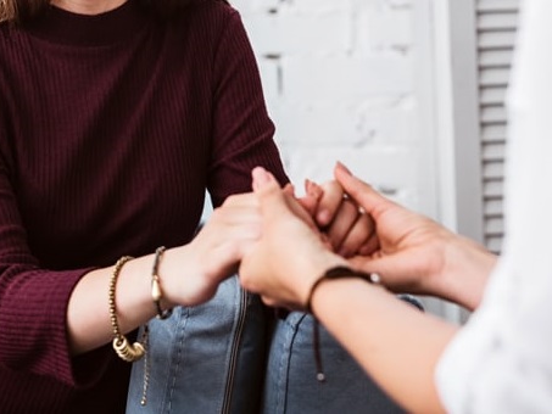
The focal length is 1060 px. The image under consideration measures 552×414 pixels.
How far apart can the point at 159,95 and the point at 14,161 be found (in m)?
0.20

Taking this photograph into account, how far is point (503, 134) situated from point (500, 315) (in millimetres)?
1075

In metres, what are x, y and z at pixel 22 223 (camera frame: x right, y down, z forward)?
(-0.29, 0.02, 1.20)

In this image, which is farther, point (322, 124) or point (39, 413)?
point (322, 124)

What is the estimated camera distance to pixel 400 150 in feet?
5.63

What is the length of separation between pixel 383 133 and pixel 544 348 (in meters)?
1.17

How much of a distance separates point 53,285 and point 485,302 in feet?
1.84

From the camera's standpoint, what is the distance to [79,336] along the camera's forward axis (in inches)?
41.8

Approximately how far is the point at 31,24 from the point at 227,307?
1.36ft

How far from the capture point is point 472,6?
1.59 meters

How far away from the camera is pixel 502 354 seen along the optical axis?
1.91 feet

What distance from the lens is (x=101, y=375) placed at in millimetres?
1171

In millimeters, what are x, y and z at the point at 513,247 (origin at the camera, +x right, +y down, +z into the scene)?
(130, 22, 582)

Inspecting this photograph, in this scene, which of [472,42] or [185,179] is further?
[472,42]

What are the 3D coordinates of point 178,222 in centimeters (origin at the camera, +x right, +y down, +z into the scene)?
(-12, 2, 128)

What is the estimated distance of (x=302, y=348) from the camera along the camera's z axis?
45.1 inches

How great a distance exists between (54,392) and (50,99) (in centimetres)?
34

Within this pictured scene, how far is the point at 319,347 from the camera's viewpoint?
114 cm

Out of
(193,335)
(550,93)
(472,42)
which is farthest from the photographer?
(472,42)

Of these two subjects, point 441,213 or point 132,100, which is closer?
point 132,100

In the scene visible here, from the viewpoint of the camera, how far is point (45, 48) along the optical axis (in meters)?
1.25

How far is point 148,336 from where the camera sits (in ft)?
3.96

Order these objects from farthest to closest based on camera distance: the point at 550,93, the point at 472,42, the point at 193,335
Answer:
the point at 472,42, the point at 193,335, the point at 550,93
